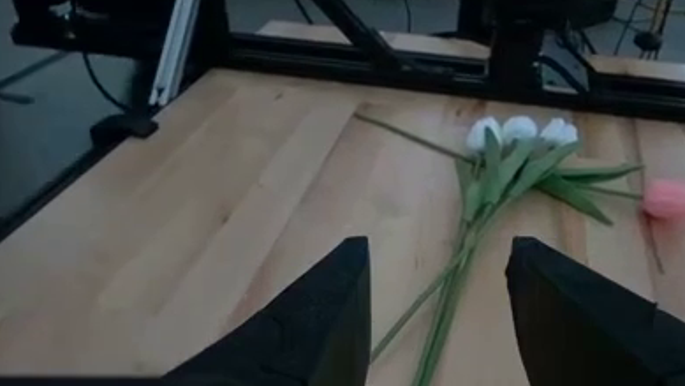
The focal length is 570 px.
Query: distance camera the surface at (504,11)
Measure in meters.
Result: 0.571 meters
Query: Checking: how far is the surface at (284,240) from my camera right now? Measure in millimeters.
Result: 435 millimeters
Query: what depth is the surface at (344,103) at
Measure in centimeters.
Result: 62.1 centimeters
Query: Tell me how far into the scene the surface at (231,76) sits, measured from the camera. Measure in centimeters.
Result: 68.0 centimeters
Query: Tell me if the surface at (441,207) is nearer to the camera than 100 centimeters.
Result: yes
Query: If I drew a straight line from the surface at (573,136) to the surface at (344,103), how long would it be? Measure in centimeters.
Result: 24.2 centimeters
